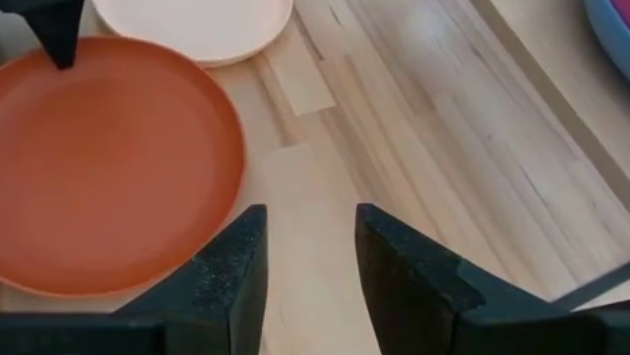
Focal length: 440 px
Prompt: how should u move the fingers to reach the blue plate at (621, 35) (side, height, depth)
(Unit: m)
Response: 0.170 metres to the right, 0.030 metres up and 0.138 metres forward

